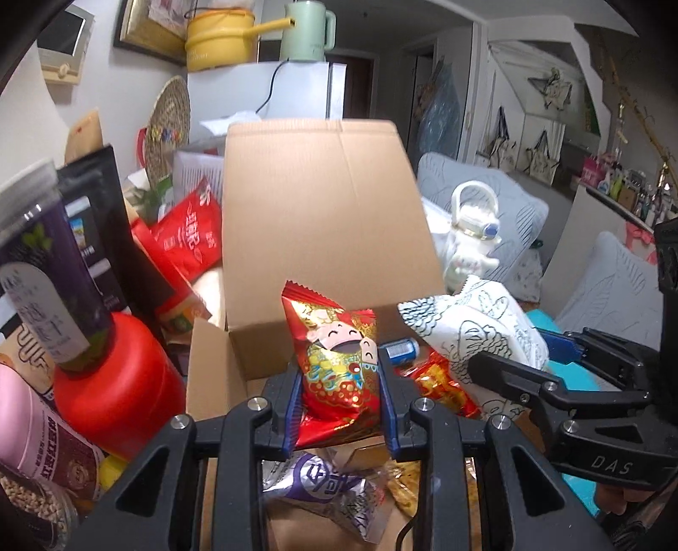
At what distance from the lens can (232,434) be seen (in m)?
0.062

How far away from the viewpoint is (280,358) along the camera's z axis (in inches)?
10.05

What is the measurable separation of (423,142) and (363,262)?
194.7 cm

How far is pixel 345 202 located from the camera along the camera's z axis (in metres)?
0.265

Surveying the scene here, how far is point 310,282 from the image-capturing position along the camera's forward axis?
0.238 meters

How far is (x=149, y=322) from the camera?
200 mm

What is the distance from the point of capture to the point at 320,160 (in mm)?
273

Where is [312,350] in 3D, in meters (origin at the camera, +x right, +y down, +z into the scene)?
(-0.009, 0.023, 0.093)

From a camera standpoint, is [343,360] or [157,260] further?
[157,260]

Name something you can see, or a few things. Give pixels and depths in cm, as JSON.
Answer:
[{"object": "red snack packet", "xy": [334, 360], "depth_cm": 9.2}, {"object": "purple-and-silver packet", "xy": [322, 487], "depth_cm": 15.2}, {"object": "open cardboard box", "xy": [322, 203], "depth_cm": 25.9}]

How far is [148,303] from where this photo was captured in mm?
192

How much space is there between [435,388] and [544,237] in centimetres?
209.7

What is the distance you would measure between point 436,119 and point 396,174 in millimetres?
1865

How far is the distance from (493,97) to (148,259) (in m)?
2.147

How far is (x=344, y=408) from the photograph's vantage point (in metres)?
0.085

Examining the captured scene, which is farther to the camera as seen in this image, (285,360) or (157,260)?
(285,360)

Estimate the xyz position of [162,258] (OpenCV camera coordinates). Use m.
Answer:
(-0.152, -0.025, 0.188)

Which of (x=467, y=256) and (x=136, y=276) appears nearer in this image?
(x=136, y=276)
